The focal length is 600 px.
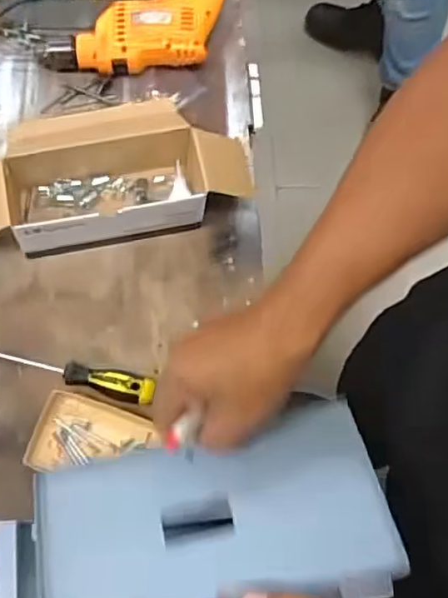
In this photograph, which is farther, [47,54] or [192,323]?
[47,54]

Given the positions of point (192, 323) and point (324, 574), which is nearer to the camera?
point (324, 574)

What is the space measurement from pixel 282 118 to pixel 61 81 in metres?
0.854

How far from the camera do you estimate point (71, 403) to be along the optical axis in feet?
2.102

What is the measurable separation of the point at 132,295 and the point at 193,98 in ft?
0.947

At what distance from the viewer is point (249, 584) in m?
0.406

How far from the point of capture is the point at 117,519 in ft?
1.417

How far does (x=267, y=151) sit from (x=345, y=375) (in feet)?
3.395

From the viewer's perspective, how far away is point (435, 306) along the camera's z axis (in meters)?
0.592

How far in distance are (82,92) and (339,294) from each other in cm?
55.8

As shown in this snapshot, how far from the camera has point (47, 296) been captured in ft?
2.249

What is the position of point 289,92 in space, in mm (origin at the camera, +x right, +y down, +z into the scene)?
(161, -546, 1619)

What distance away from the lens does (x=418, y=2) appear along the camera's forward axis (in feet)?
4.128

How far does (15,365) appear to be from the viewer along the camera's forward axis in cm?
65.0

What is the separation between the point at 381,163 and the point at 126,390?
370 mm

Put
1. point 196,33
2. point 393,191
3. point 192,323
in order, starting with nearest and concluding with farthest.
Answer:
point 393,191 < point 192,323 < point 196,33

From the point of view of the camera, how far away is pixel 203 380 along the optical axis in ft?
1.325

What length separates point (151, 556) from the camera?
419 mm

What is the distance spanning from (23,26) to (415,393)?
71.1cm

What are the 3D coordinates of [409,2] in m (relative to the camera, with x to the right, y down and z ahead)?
(0.361, -0.594, 1.258)

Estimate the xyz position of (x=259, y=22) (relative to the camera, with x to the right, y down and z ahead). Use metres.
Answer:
(0.085, -0.763, 1.683)

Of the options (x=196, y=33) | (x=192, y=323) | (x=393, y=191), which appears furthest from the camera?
(x=196, y=33)
